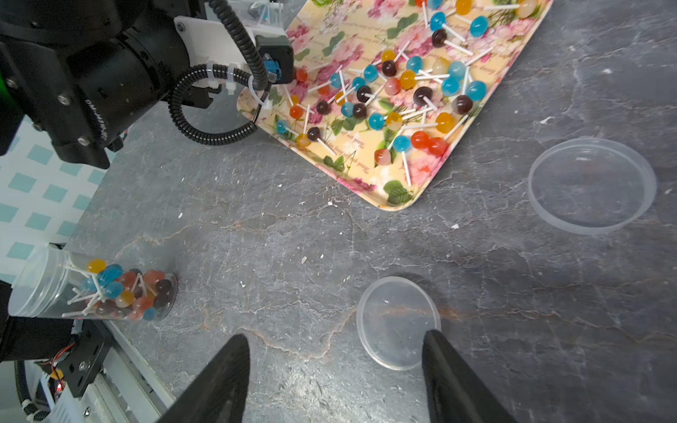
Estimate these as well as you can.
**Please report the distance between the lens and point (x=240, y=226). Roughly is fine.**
around 12 inches

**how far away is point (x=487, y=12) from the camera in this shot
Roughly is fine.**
around 9 inches

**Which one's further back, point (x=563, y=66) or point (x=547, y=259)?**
point (x=563, y=66)

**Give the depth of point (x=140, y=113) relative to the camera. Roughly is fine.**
around 7 inches

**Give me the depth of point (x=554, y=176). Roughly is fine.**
around 7 inches

